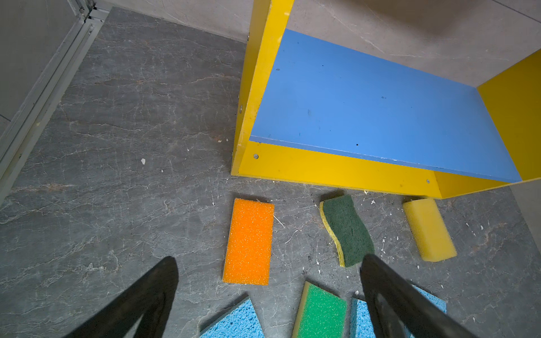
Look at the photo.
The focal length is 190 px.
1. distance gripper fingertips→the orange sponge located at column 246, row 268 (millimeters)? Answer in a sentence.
The gap between the jaw tips and the orange sponge located at column 246, row 268 is about 215 millimeters.
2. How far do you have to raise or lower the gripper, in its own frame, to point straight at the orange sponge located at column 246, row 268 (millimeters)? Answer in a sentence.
The up/down offset of the orange sponge located at column 246, row 268 from the tool axis, in the end effector's frame, is 173 millimeters down.
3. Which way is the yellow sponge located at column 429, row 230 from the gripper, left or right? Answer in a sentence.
Measured against the claw, the yellow sponge located at column 429, row 230 lies right.
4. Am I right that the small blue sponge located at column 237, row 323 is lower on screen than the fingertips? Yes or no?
Yes.
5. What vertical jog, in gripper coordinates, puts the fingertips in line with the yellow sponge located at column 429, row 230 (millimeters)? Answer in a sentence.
The gripper's vertical error to the yellow sponge located at column 429, row 230, expressed in its own frame, is 204 millimeters down.
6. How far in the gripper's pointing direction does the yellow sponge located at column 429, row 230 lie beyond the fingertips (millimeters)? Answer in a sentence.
Depth-wise, along the approach, the yellow sponge located at column 429, row 230 lies in front of the fingers by 223 millimeters.
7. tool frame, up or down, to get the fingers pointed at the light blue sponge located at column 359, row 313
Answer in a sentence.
In the tool frame, the vertical direction toward the light blue sponge located at column 359, row 313 is down.
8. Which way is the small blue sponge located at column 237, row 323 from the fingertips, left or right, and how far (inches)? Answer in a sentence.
To line the gripper up with the small blue sponge located at column 237, row 323, it needs to move 1.8 inches to the left.
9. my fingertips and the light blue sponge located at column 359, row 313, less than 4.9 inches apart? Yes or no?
no
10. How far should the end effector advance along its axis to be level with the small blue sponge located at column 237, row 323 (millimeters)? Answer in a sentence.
The forward offset of the small blue sponge located at column 237, row 323 from the gripper's fingertips along the approach axis is 77 millimeters.
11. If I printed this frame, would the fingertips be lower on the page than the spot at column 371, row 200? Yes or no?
Yes.
